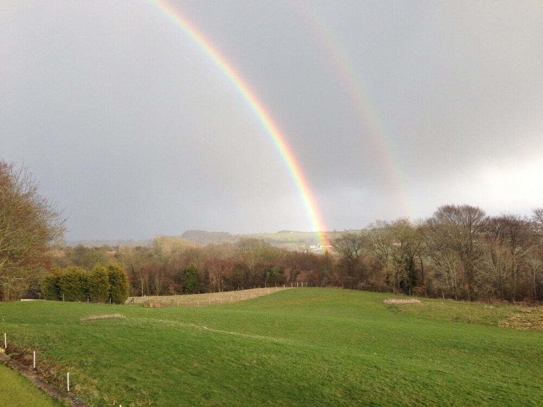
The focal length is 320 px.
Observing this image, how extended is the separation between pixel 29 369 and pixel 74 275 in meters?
50.4

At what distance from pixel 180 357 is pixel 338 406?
280 inches

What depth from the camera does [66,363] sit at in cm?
1306

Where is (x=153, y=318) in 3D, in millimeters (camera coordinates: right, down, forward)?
(-9466, 9291, 25922)

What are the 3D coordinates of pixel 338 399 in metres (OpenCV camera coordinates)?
(2.22, 6.48, 10.66)

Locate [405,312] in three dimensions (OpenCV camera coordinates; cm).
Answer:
(1520, 1236, 3656)

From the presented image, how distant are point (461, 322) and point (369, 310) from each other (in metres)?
10.5

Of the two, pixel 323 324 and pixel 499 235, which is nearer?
pixel 323 324

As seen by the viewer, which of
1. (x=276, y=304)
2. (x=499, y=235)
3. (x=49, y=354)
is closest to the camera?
(x=49, y=354)

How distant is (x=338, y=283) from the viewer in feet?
241

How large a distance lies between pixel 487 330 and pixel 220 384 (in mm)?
25007

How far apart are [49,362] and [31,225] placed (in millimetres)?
12286

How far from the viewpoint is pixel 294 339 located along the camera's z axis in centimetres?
2081

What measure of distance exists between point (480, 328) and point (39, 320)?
35962 millimetres

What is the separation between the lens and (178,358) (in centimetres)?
1385

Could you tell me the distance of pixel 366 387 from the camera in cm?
1153

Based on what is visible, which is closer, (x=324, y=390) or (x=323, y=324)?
(x=324, y=390)

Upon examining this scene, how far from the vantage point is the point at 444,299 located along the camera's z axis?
48812 mm

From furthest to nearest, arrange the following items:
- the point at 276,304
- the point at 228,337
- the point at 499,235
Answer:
1. the point at 499,235
2. the point at 276,304
3. the point at 228,337

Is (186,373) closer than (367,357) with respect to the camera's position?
Yes

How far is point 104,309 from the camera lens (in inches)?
1248

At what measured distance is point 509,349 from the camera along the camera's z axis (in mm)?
19250

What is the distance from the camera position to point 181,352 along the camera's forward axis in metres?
14.6
